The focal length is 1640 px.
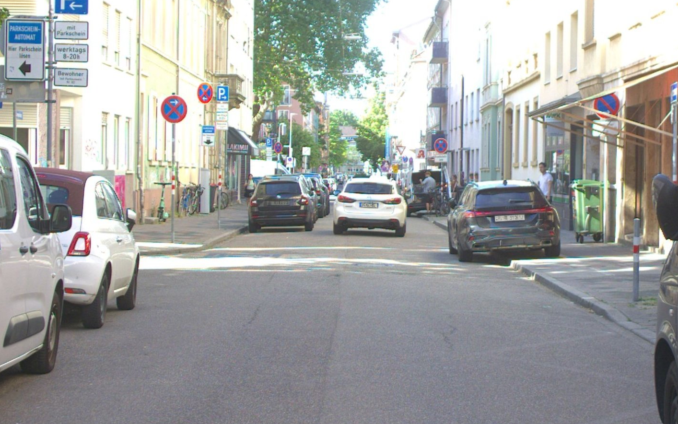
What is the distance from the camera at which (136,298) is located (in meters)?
18.0

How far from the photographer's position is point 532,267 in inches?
1086

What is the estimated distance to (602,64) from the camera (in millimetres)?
38632

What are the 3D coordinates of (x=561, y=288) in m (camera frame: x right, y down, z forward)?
(3.15, 1.08, 23.21)

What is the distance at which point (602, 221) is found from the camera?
34.9m

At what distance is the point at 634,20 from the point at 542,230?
8.93 metres

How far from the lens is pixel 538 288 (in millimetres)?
23273

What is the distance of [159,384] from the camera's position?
11.9 meters

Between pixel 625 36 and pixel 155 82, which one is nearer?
pixel 625 36

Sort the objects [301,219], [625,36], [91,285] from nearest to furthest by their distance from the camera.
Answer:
[91,285]
[625,36]
[301,219]

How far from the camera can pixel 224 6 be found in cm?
6532

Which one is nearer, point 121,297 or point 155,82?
point 121,297

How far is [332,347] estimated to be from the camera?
14.3m

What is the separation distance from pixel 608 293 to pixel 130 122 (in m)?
23.8

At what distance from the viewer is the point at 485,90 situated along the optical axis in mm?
79799

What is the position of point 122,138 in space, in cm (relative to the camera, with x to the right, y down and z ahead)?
(-536, -180, 4084)

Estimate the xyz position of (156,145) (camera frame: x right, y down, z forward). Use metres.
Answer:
(-5.22, -1.88, 46.98)

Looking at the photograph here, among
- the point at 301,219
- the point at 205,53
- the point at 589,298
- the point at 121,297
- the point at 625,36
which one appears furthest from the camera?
the point at 205,53

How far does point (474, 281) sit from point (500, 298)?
3069 millimetres

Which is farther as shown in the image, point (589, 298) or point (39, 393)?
point (589, 298)

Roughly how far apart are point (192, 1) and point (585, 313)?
37809 millimetres

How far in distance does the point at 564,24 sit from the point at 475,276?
908 inches

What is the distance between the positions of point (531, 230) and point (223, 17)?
38878mm
